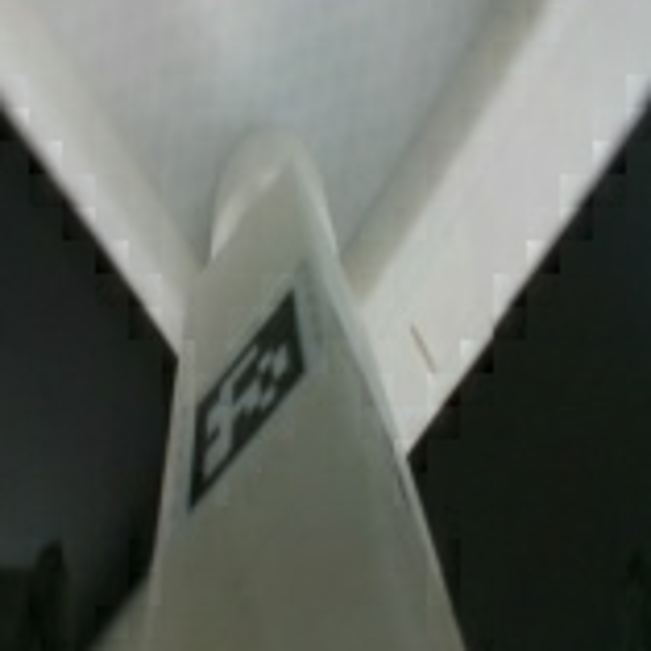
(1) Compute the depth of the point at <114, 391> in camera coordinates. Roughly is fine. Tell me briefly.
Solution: It's about 0.20m away.
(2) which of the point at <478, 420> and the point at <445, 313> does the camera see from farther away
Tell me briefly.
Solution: The point at <478, 420>, I'd say.
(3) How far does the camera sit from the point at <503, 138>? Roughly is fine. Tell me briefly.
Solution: It's 0.16m away.
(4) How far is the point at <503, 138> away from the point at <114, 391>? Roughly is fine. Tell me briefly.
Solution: Around 0.12m, point to point.
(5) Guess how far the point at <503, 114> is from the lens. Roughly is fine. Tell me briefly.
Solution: It's 0.16m away.
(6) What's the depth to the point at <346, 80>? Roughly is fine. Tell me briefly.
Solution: It's 0.18m away.
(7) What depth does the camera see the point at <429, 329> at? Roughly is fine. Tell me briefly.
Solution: It's roughly 0.17m from the lens.
